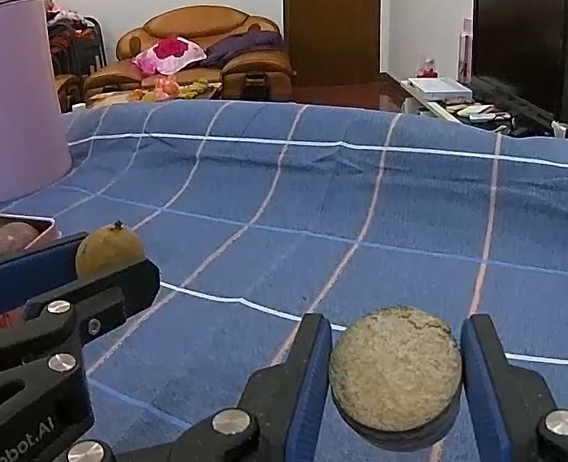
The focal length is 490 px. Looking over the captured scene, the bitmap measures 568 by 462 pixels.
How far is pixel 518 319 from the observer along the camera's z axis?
0.251 m

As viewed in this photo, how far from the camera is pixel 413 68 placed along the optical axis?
3.534m

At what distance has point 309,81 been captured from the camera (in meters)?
4.375

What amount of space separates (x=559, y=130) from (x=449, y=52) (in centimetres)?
166.3

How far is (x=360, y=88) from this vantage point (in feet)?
13.844

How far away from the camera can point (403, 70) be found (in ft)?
12.533

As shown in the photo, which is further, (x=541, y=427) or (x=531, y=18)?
(x=531, y=18)

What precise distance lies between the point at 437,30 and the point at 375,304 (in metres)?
3.097

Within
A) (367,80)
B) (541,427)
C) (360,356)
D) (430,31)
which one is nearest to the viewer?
(541,427)

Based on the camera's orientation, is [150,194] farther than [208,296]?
Yes

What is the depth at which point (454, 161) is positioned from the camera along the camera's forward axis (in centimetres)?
35.5

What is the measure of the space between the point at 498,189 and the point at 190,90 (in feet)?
7.257

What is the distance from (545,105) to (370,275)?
4.904 ft

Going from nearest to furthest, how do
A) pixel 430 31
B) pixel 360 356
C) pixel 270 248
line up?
pixel 360 356
pixel 270 248
pixel 430 31

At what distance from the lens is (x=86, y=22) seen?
3.773 meters

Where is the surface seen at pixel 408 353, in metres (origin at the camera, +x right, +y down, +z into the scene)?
(0.029, 0.030, 0.115)

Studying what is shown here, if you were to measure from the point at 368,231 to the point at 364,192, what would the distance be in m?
0.037

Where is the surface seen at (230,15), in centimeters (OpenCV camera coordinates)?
(-51.2, -176.3, 381.9)

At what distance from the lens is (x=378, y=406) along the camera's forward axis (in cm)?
11.0

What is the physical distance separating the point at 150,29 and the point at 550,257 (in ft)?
13.183

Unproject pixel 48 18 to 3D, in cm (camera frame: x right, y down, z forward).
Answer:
(-209.0, -170.5, 355.0)

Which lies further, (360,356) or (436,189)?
(436,189)

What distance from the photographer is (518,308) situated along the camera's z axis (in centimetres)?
26.0
